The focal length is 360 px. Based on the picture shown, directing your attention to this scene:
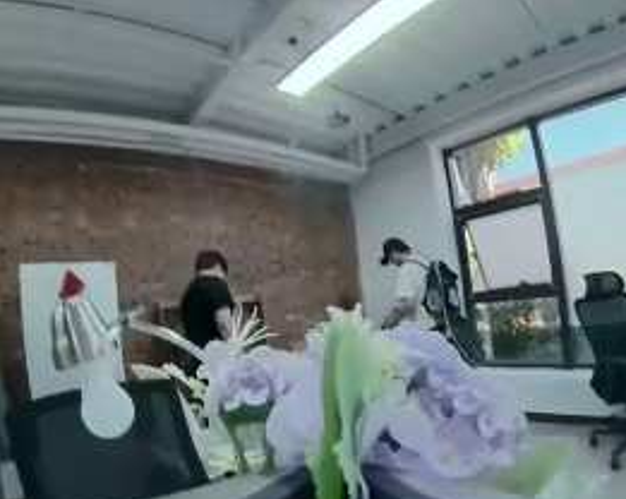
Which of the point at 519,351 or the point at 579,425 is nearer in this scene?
the point at 579,425

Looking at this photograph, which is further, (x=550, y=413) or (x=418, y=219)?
(x=418, y=219)

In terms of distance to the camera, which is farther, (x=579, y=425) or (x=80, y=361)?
(x=579, y=425)

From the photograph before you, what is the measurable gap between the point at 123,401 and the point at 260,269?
3.077 m

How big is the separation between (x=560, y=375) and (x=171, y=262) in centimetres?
326.8

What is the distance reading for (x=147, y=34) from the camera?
203.0cm

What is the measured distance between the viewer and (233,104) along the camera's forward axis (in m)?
3.056

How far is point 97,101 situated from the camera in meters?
2.666

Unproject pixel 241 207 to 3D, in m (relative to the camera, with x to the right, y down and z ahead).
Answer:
(-0.669, -0.395, 3.378)

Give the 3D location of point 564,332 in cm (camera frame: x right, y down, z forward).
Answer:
(210.0, 65.3, 255.5)

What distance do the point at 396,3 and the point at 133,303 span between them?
8.464ft

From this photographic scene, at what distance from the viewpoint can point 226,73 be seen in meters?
2.366

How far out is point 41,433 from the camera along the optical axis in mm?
727

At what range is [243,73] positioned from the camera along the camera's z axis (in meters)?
2.350

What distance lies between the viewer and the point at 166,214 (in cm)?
292.1

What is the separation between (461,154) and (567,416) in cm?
259.6

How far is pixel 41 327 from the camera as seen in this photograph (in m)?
1.698
